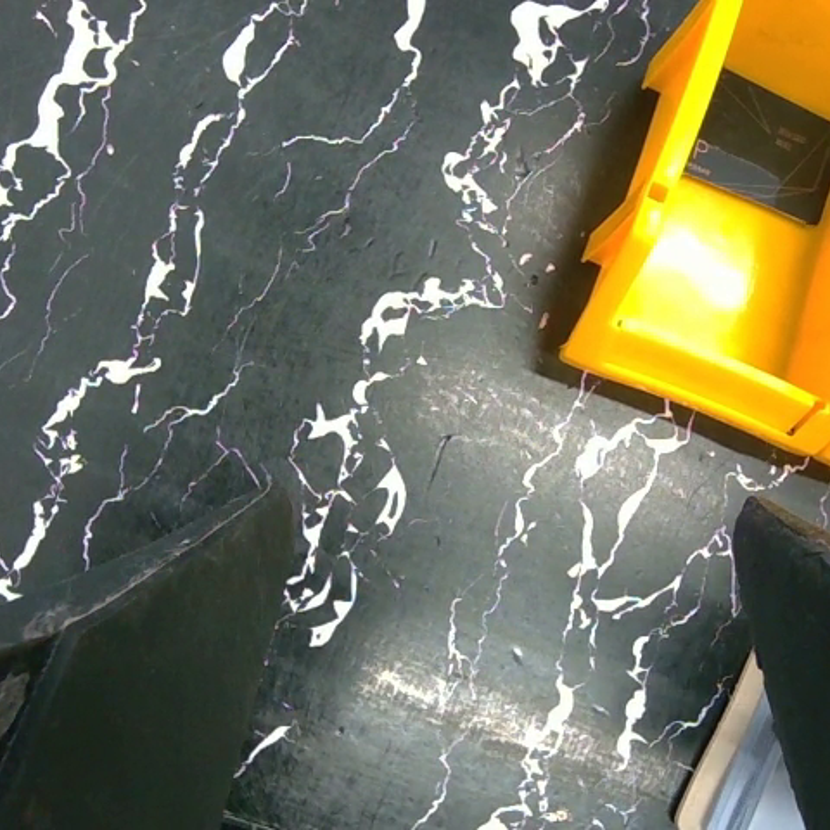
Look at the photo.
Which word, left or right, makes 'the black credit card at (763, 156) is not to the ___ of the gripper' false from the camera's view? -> right
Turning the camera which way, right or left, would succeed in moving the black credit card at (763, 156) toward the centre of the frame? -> right
